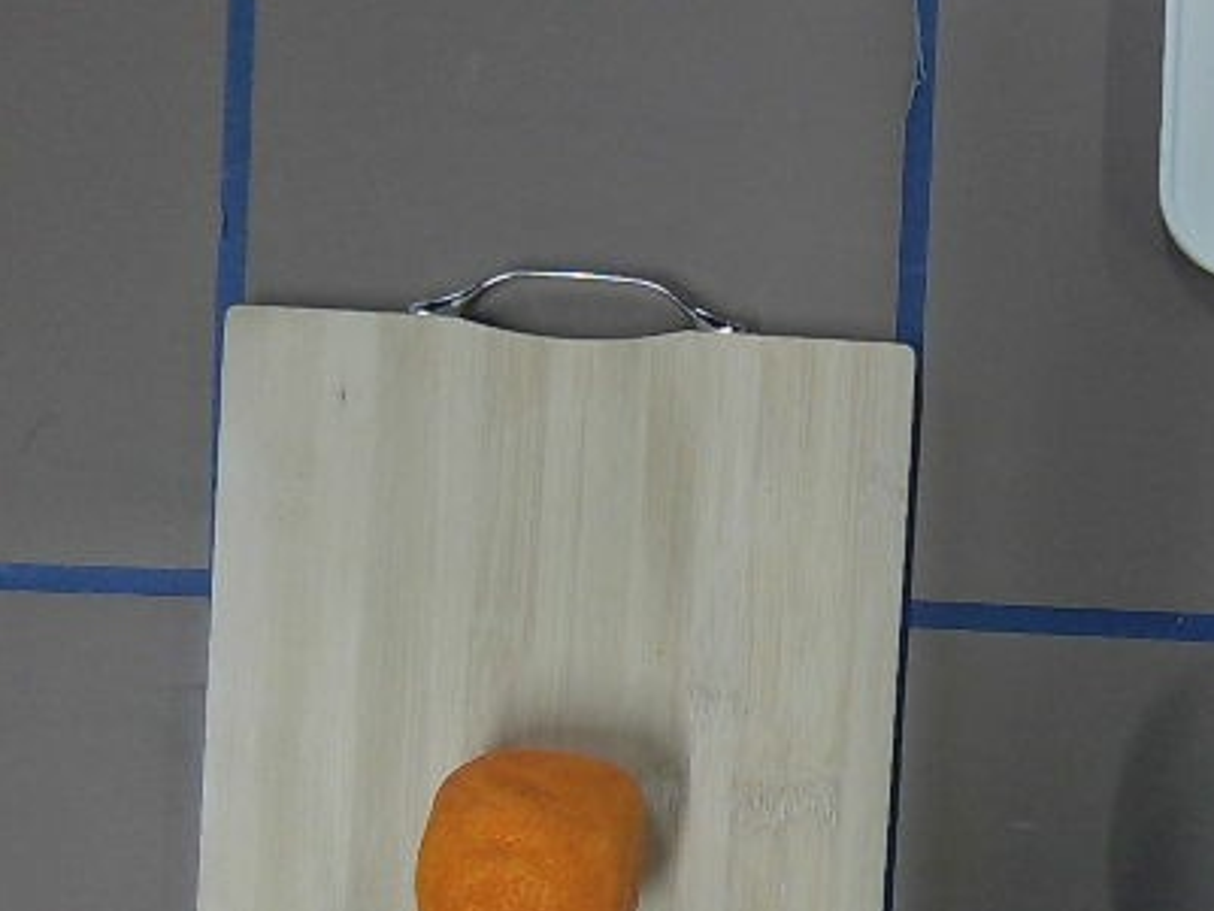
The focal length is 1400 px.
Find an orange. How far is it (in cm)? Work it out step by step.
Position in the image: (540, 833)
Opposite edges: (423, 843), (638, 874)
Size in pixels = sqrt((638 - 423)^2 + (874 - 843)^2) = 217 px
Real size: about 6.8 cm
Depth = focal length * real size / size in pixels = 1400 * 6.8 / 217 = 43.9 cm
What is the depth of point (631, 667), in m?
0.49
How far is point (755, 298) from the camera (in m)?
0.50
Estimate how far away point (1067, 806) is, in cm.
50.2
